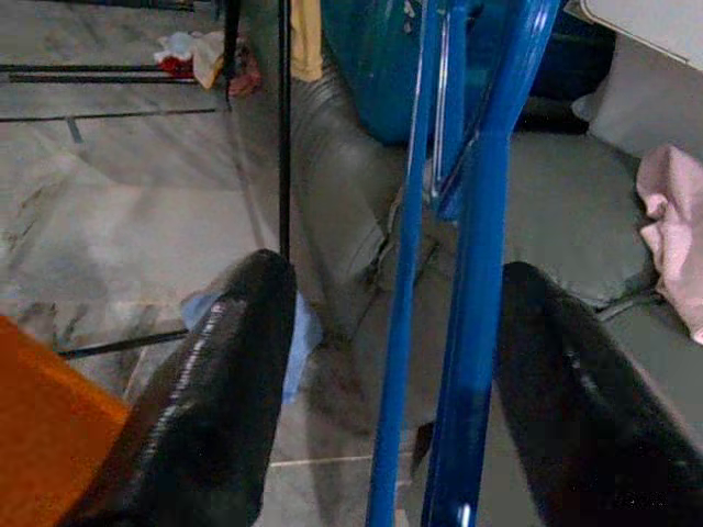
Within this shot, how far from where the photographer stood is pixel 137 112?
42.58 inches

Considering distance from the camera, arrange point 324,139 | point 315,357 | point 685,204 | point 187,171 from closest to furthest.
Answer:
point 685,204
point 324,139
point 315,357
point 187,171

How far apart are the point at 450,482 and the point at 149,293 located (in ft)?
2.779

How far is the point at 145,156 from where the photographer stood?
1.013m

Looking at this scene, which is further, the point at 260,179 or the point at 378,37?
the point at 260,179

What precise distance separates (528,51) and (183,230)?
3.032 feet

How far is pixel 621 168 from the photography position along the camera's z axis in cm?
38.7

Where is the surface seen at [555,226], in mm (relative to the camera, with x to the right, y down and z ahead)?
(160, -25, 347)

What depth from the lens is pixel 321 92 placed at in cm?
62.4

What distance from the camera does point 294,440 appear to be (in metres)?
0.719

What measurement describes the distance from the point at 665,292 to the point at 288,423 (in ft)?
1.959

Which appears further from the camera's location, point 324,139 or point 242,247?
point 242,247

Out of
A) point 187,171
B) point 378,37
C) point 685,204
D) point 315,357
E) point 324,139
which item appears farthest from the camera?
point 187,171

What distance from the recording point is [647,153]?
0.411 meters

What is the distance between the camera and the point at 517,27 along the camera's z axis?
0.263 ft

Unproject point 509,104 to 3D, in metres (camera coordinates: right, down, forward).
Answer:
(0.032, -0.031, 0.090)

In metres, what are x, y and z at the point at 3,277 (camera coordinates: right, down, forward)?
(-0.617, 0.032, 0.787)

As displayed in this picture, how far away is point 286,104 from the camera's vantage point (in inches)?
23.80

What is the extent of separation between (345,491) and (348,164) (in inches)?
19.61

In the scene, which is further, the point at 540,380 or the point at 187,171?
the point at 187,171

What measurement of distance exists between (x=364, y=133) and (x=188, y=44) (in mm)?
890

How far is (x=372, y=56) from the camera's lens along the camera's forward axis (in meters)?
0.509

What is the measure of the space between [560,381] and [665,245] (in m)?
0.319
